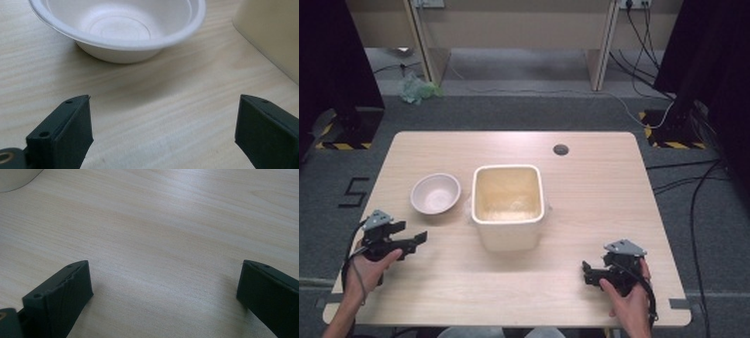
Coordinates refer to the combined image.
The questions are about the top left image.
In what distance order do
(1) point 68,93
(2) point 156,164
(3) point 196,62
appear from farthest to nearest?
(3) point 196,62, (1) point 68,93, (2) point 156,164

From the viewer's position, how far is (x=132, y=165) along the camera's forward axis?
0.13 m

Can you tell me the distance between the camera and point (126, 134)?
0.467ft

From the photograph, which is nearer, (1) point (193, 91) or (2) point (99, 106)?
(2) point (99, 106)

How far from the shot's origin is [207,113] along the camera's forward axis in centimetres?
16.3

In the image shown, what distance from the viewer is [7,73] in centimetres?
15.8

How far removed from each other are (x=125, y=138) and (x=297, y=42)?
0.17 meters

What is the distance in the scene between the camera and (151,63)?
0.612 ft

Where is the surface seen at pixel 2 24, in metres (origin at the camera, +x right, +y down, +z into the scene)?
(-0.130, -0.053, 0.188)

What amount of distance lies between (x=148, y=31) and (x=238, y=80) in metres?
0.10

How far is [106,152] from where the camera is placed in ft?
0.44

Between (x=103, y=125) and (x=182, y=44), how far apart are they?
11.2 cm

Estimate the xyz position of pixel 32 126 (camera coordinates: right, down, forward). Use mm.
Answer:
(-76, 27, 136)

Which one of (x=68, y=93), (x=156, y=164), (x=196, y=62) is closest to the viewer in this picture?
(x=156, y=164)

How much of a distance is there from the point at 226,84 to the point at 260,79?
37 millimetres

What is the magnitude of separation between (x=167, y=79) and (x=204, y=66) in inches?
1.59

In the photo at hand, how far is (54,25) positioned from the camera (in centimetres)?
13.0

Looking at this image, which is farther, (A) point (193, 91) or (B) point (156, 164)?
(A) point (193, 91)

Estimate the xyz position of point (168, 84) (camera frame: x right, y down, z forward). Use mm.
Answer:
(16, 0, 175)

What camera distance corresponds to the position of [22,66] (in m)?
0.16

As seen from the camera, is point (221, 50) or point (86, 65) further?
point (221, 50)

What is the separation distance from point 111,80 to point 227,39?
0.434 ft

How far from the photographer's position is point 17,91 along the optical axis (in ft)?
0.49
